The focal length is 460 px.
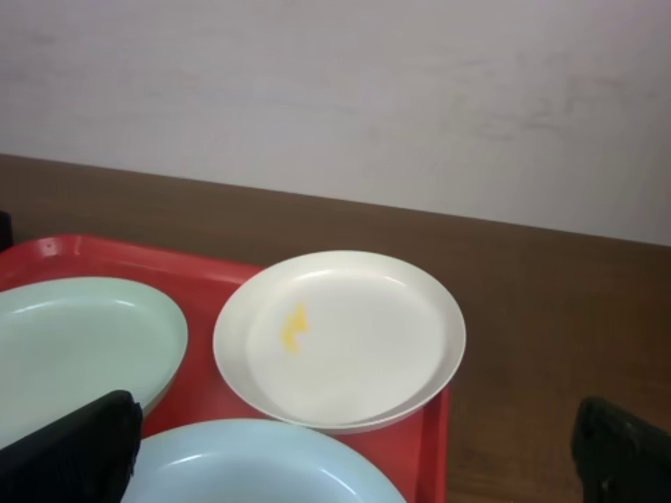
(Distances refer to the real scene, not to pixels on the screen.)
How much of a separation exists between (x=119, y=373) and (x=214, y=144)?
0.396 meters

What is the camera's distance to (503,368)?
1.169 ft

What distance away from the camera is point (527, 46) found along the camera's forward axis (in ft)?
1.673

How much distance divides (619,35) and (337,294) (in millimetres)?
429

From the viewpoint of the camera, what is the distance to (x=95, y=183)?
632mm

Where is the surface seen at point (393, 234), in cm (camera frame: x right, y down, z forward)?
(7.2, -2.1, 55.5)

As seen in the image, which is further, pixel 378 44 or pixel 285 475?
pixel 378 44

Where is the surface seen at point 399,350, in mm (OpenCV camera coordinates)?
(49, 75, 345)

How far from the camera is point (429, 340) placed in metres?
0.348

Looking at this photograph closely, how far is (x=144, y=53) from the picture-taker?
1.969 ft

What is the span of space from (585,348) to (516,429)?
0.418 feet

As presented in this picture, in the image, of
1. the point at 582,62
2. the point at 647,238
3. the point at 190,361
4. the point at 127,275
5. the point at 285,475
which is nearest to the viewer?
the point at 285,475

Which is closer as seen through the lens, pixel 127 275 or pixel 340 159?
pixel 127 275

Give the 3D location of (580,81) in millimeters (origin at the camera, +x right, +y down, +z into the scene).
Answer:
(287, -199, 515)

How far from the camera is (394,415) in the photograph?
0.286 m

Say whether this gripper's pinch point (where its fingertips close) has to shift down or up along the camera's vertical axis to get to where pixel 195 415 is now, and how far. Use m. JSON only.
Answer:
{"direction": "down", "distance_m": 0.072}

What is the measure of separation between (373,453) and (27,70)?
69.4cm

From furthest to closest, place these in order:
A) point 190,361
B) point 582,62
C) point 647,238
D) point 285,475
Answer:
point 647,238 > point 582,62 > point 190,361 > point 285,475

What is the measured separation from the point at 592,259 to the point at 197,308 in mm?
450

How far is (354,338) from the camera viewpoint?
35.7 centimetres

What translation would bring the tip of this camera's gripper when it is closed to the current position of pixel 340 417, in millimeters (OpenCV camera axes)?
(0, 74, 201)

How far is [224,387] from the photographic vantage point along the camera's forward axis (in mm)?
319

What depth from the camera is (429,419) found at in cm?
29.3

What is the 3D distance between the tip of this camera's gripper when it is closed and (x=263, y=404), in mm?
220

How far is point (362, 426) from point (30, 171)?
63.0cm

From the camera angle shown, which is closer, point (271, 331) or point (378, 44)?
point (271, 331)

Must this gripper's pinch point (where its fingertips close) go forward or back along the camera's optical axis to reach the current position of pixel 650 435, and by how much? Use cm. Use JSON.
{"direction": "back", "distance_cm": 2.4}
